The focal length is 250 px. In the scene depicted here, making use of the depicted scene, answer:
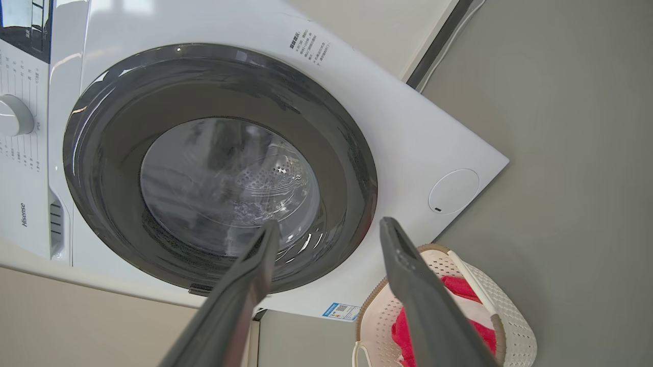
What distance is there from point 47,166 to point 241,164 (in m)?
0.327

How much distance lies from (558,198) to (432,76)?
680 mm

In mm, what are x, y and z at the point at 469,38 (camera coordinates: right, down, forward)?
(470, -550, 797)

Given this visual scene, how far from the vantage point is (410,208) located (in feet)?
1.764

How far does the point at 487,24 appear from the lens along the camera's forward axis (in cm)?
73.6

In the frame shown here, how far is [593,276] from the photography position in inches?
13.78

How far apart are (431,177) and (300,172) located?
262mm

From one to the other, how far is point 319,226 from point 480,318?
32.7 cm

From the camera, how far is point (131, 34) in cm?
30.6

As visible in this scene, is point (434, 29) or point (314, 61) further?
point (434, 29)

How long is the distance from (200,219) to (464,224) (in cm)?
58.3

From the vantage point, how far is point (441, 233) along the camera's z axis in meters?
0.622

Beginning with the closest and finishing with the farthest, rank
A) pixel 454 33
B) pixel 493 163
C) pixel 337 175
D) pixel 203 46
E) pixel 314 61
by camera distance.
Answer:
pixel 203 46, pixel 314 61, pixel 337 175, pixel 493 163, pixel 454 33

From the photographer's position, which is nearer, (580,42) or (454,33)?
(580,42)

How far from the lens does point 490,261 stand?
496mm

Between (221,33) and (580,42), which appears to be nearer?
(221,33)

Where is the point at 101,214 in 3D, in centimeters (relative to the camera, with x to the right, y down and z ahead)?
(-37.2, 1.7, 40.0)

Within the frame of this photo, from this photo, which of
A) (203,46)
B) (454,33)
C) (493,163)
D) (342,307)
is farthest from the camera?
(454,33)

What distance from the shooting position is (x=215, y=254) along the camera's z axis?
53.4 cm

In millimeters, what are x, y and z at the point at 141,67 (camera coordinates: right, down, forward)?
(-228, -170, 297)

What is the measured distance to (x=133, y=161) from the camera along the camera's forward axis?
1.222ft

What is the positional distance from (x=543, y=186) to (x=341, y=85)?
0.419 m

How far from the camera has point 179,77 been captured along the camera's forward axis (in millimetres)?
308
